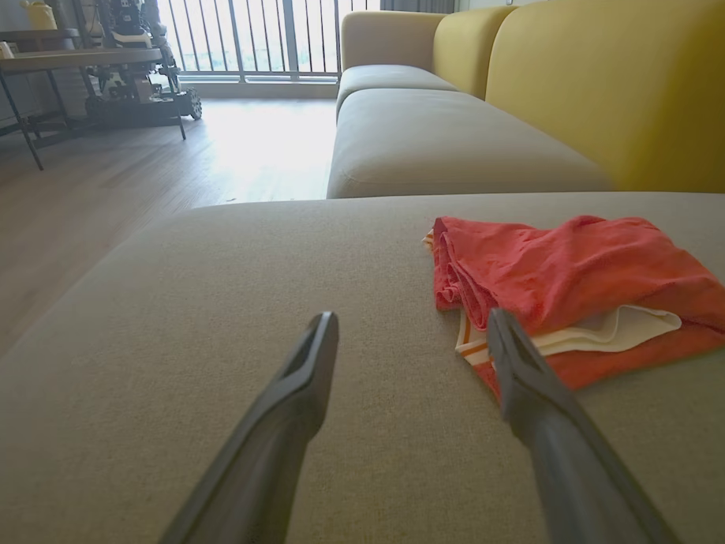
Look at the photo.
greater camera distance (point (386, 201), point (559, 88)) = point (559, 88)
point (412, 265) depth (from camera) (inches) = 13.5
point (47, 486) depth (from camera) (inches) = 8.0
